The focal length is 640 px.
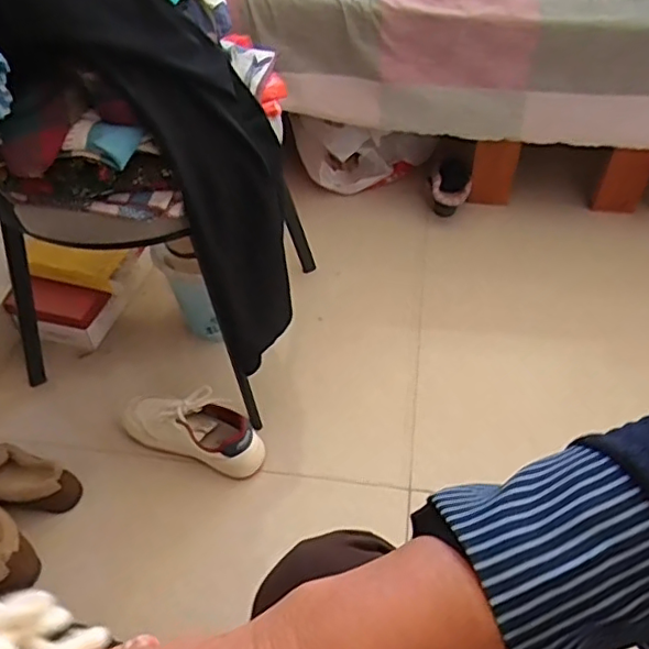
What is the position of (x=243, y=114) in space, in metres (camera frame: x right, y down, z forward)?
(-0.105, -0.272, 0.827)

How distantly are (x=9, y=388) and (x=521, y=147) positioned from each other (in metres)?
1.174

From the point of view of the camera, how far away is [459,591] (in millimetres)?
221

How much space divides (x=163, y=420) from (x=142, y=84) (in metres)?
0.522

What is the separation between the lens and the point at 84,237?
82.0 cm

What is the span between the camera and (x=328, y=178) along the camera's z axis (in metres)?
1.515

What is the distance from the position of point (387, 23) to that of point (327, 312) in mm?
587

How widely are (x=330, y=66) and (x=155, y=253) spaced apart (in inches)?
21.81

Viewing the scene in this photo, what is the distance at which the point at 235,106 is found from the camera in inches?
31.92

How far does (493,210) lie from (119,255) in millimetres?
804

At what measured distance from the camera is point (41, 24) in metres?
0.696

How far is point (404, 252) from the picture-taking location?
1393mm

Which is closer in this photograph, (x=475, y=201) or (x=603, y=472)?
(x=603, y=472)

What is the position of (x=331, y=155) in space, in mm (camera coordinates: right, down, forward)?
(17, -412, 1556)

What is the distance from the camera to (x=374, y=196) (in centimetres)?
154.4

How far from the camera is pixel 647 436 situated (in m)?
0.258

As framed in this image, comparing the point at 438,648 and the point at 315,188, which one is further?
the point at 315,188

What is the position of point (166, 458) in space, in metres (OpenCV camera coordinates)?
(-0.260, 0.220, 1.050)

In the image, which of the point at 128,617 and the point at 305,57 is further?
the point at 305,57

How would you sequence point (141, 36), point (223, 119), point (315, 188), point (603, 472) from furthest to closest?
point (315, 188)
point (223, 119)
point (141, 36)
point (603, 472)

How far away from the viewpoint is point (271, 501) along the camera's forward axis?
3.251 feet

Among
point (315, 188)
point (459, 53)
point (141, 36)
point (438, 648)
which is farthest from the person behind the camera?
point (315, 188)

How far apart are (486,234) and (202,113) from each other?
2.712 feet
